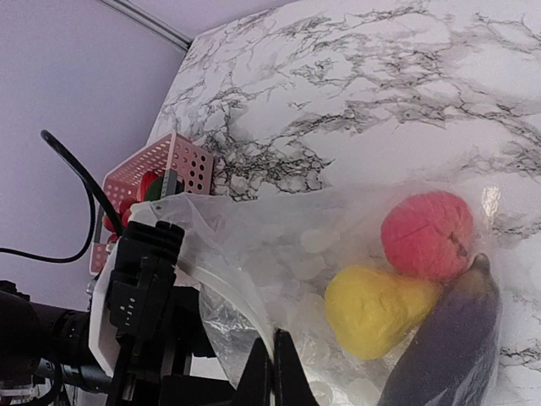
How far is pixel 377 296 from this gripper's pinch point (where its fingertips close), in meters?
0.115

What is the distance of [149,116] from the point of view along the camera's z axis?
723mm

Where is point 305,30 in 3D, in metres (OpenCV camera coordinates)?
(0.063, -0.255, 0.382)

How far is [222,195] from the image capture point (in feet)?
1.318

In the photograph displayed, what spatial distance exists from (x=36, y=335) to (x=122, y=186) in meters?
0.493

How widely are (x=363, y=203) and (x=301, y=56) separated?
0.236m

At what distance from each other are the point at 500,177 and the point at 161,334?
0.269 metres

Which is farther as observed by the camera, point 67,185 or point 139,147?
point 139,147

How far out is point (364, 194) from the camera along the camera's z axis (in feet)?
0.864

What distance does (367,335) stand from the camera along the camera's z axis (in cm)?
17.6

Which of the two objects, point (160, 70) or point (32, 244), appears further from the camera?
point (160, 70)

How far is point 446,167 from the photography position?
0.215 metres

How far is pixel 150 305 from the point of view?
0.329 feet

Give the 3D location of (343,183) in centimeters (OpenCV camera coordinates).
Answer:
(7.9, -1.7, 28.1)

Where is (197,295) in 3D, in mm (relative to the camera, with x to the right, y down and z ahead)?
(-43, 61, 177)

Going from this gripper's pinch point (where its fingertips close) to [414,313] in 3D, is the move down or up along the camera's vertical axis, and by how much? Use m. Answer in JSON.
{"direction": "down", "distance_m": 0.027}

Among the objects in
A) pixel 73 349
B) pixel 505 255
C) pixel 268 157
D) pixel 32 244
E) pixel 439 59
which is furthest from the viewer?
pixel 32 244

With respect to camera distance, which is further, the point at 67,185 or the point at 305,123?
the point at 67,185

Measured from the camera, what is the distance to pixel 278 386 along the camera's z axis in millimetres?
66

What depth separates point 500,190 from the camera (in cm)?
17.9

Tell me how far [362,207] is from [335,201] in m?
0.030

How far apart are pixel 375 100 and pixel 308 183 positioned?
0.116 metres

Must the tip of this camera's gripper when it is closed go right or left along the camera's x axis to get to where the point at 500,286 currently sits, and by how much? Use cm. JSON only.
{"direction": "right", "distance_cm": 17.8}

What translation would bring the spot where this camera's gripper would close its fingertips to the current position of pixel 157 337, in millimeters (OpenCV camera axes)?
(-62, 26, 53)

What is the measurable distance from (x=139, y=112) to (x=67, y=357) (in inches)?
27.11

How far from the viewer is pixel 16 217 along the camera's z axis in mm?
524

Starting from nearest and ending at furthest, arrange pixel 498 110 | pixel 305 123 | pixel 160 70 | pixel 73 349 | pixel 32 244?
pixel 73 349 → pixel 498 110 → pixel 305 123 → pixel 32 244 → pixel 160 70
